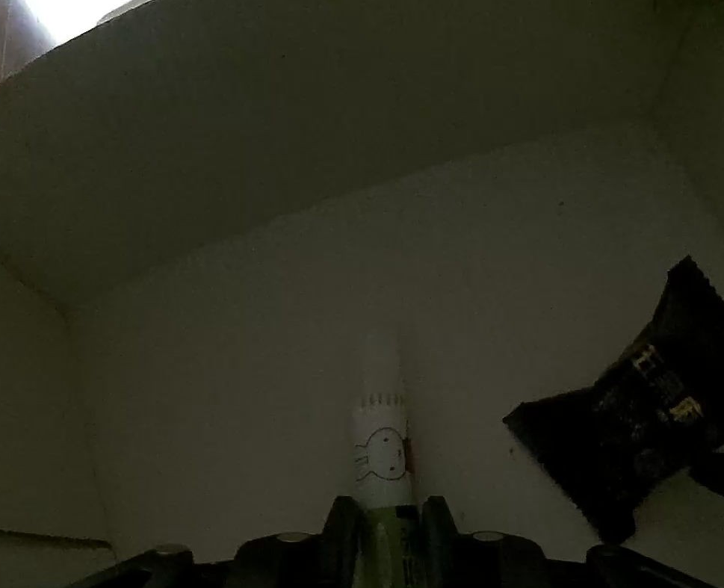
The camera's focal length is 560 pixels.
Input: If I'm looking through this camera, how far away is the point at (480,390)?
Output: 18.4 centimeters.
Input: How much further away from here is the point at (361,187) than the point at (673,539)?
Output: 6.3 centimeters.
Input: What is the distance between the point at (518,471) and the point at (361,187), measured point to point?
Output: 12.2 centimeters.
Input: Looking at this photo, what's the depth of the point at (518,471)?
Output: 17.2 centimeters.
